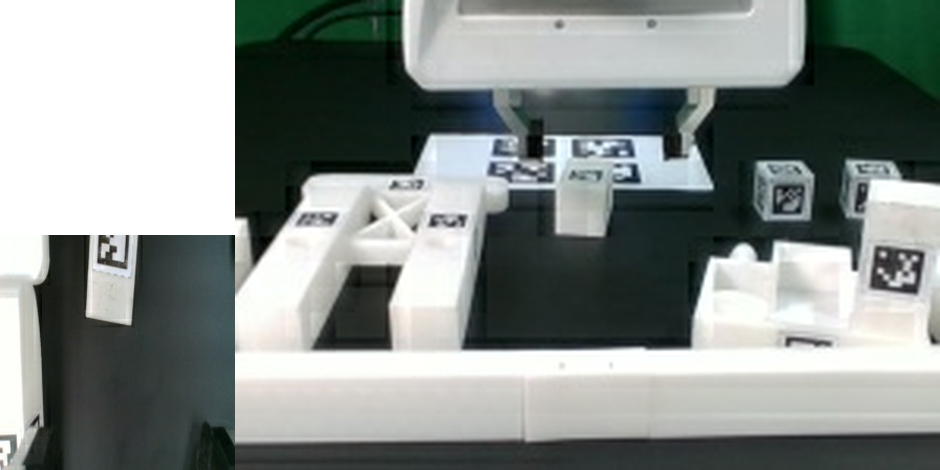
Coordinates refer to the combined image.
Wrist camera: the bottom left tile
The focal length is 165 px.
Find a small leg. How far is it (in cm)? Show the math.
Position in the image: (112, 282)
Edges: (87, 277), (134, 280)
Apparent size = √((134 - 87)² + (280 - 277)²) = 47 px
Actual size ≈ 3.1 cm
Distance = focal length × actual size / apparent size = 165 × 3.1 / 47 = 10.9 cm
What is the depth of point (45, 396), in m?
0.142
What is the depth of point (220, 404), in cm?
14.6
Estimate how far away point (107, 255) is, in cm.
10.7
